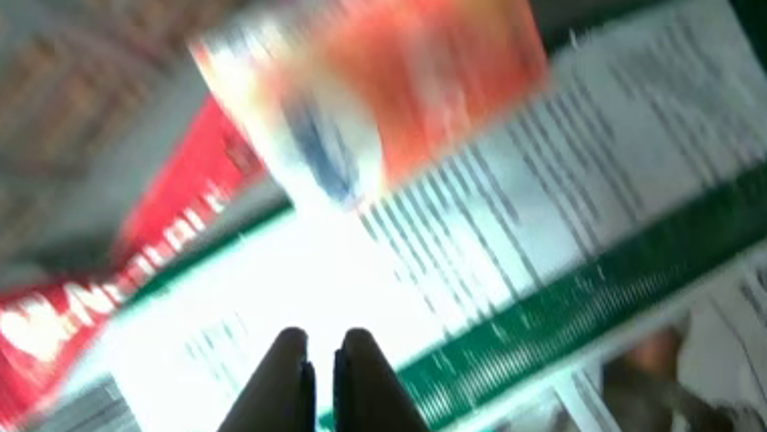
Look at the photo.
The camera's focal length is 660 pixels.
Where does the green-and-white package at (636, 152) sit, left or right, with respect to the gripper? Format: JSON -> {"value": "right"}
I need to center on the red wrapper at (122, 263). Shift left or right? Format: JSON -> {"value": "left"}
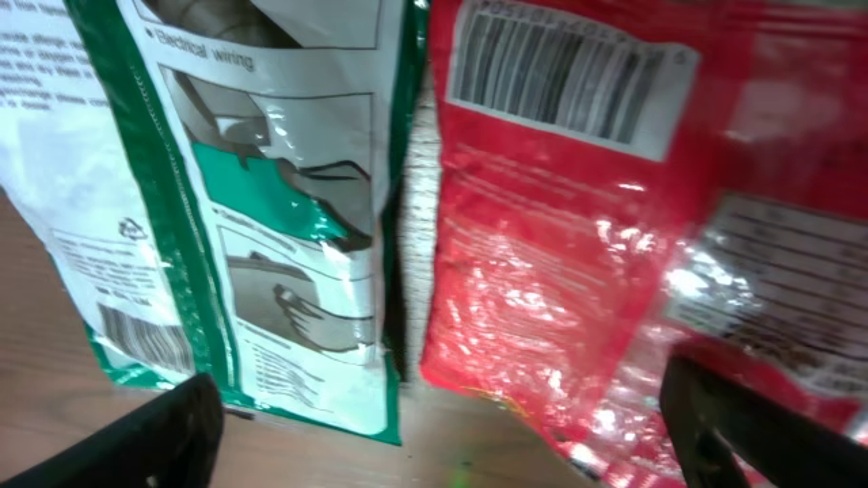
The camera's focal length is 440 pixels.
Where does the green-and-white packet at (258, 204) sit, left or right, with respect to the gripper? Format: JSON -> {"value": "left"}
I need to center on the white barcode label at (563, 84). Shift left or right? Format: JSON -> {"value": "right"}
